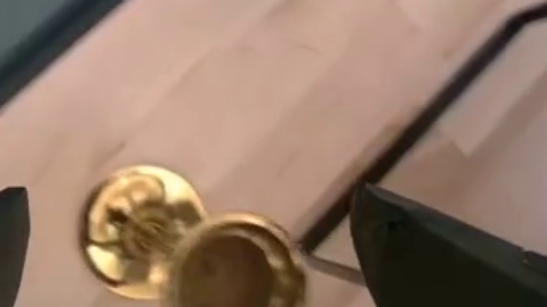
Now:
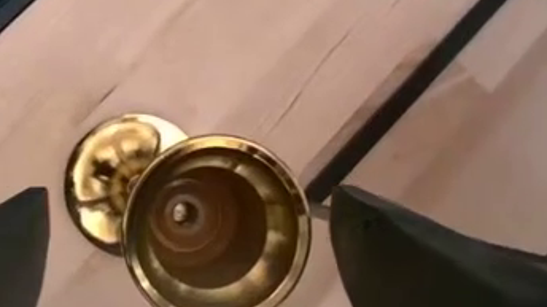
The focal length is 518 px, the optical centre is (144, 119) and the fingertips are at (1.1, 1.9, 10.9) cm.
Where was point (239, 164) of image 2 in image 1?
[256, 235]
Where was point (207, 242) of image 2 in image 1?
[224, 296]
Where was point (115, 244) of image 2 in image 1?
[121, 282]
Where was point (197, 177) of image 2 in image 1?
[221, 243]
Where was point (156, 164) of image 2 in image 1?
[196, 238]
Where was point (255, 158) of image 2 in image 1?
[270, 232]
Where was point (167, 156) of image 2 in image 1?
[204, 231]
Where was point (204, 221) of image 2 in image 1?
[223, 278]
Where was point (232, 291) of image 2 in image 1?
out of view
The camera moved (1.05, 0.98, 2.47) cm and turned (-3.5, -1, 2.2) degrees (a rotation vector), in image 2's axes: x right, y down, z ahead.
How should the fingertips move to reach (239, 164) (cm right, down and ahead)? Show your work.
In image 1: (256, 235)
Lens distortion: small
Without the rotation = (256, 235) rotated by (3.5, 1, -2.2) degrees = (268, 198)
Shift in y = 198 - 164 = 34 px
Pixels from centre = 198 - 119 = 79 px
Depth = (focal length * move down - pixels from centre * move ahead) / shift = (518 * 0.98 - 79 * 2.47) / 34 = (507.64 - 195.13) / 34 = 312.51 / 34 = 9.2 cm
Right of the camera = (x - centre x) * depth / focal length = (239 - 144) * 9.2 / 518 = 1.7 cm
Down from the camera = (y - centre y) * depth / focal length = (164 - 119) * 9.2 / 518 = 0.8 cm
From the fingertips = (right, down, depth) - fingertips = (1.7, 0.8, 9.2) - (1.1, 1.9, 10.9) = (0.6, -1.1, -1.7) cm
Would closing now pinch that exact spot? maybe
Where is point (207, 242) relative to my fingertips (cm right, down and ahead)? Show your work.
In image 1: (224, 296)
Lens distortion: small
Without the rotation = (224, 296) rotated by (3.5, 1, -2.2) degrees = (238, 259)
Shift in x = 238 - 207 = 31 px
Pixels from centre = 238 - 144 = 94 px
Depth = (focal length * move right - pixels from centre * move ahead) / shift = (518 * 1.05 - 94 * 2.47) / 31 = (543.9 - 232.18) / 31 = 311.72 / 31 = 10.1 cm
Right of the camera = (x - centre x) * depth / focal length = (207 - 144) * 10.1 / 518 = 1.2 cm
Down from the camera = (y - centre y) * depth / focal length = (242 - 119) * 10.1 / 518 = 2.4 cm
From the fingertips = (right, down, depth) - fingertips = (1.2, 2.4, 10.1) - (1.1, 1.9, 10.9) = (0.1, 0.5, -0.8) cm
Would closing now pinch that exact spot? yes
